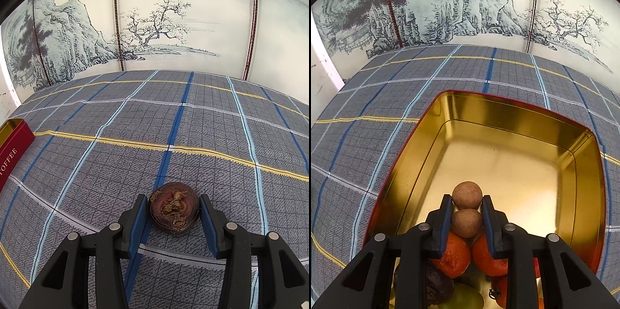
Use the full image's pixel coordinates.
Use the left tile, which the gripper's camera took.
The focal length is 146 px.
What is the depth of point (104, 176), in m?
0.14
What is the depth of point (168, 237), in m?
0.11
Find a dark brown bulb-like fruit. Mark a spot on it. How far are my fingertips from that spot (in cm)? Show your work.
Where the fingertips would meet: pixel (173, 201), depth ≈ 12.9 cm
Dark brown bulb-like fruit: pixel (174, 215), depth ≈ 9.7 cm
Forward = object depth - fingertip depth = 9.7 - 12.9 = -3.2 cm
Right of the fingertips ≈ 0.0 cm
Down from the fingertips ≈ 0.1 cm
Distance = √(forward² + right² + down²) = √((-3.2)² + 0.0² + 0.1²) = 3.2 cm
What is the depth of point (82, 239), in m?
0.06
